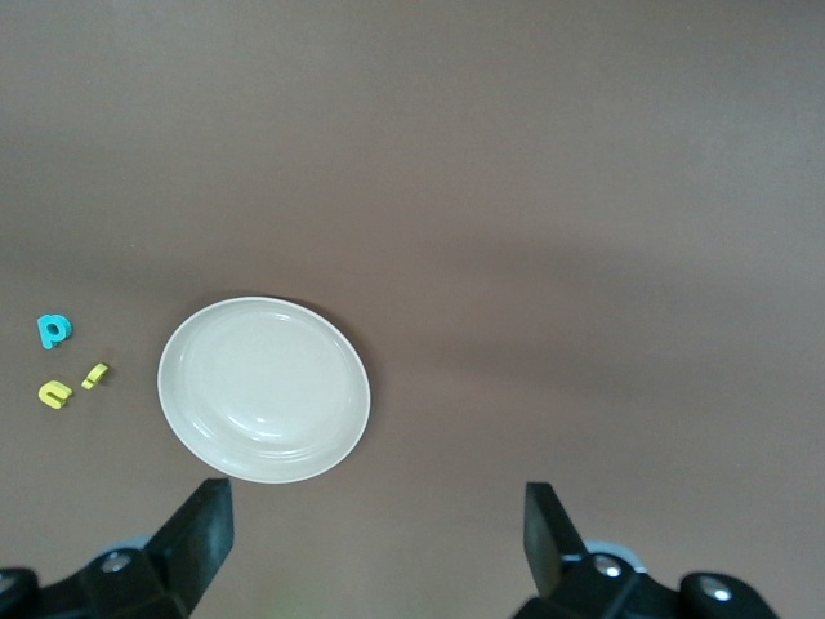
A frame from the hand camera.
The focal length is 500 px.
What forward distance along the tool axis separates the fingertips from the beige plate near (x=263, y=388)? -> Roughly 32.2 cm.
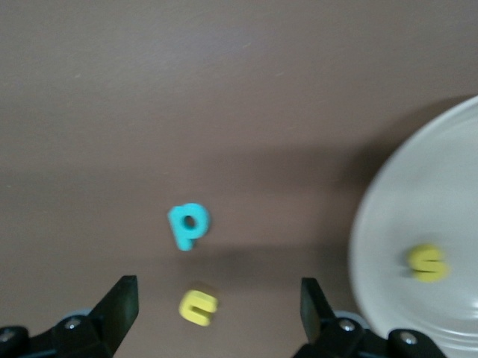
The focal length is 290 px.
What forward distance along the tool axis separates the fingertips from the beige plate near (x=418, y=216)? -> Roughly 2.8 cm.
